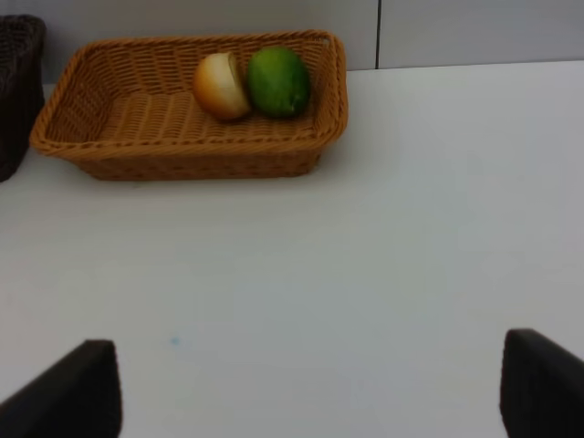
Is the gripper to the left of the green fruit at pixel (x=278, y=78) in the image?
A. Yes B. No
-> B
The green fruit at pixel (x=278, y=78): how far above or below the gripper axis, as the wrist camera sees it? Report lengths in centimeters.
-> up 0.1 cm
